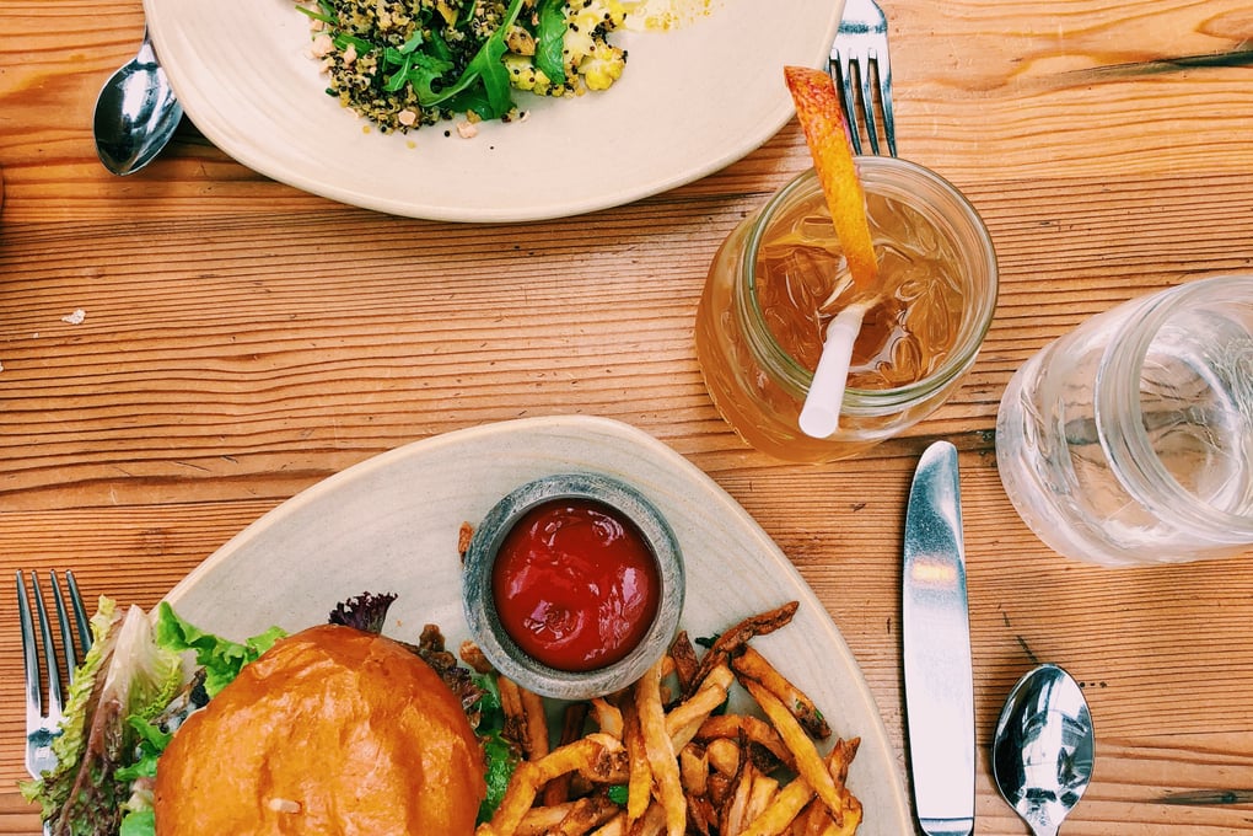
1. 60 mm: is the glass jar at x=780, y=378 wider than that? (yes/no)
yes
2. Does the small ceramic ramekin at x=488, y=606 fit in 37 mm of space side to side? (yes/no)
no
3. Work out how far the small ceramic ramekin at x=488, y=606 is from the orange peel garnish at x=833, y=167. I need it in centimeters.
I'd say 15.8 cm.
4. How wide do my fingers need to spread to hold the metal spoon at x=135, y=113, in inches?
roughly 1.2 in
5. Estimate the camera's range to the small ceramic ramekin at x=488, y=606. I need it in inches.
Close to 13.0 in.
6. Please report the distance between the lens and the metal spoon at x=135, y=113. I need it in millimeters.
Close to 402 mm.
